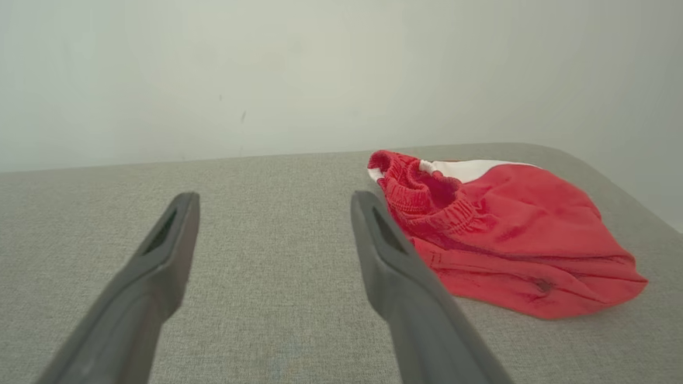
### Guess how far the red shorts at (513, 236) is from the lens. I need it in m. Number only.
0.279

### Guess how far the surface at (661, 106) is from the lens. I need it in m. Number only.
0.639

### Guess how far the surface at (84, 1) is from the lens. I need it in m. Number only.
0.477

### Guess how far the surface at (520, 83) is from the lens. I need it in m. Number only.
0.601

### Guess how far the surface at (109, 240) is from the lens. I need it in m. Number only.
0.310

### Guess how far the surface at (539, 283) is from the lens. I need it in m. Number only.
0.276

